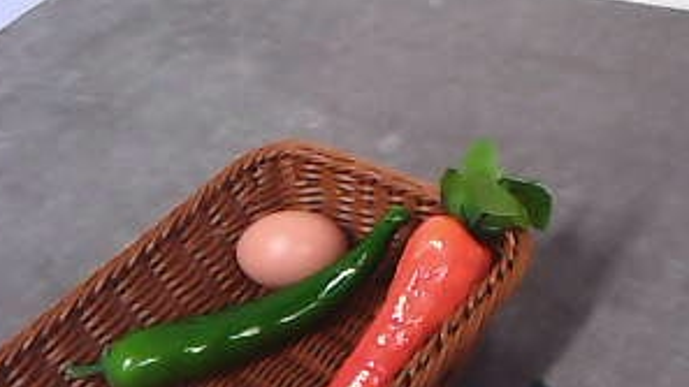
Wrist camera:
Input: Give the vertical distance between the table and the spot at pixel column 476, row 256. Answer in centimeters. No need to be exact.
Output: approximately 7 cm
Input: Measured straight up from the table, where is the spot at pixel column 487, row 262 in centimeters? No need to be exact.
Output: approximately 6 cm
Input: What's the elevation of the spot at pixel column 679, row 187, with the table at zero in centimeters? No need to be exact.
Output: approximately 0 cm
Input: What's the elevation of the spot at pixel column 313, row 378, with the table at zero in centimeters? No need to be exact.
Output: approximately 2 cm
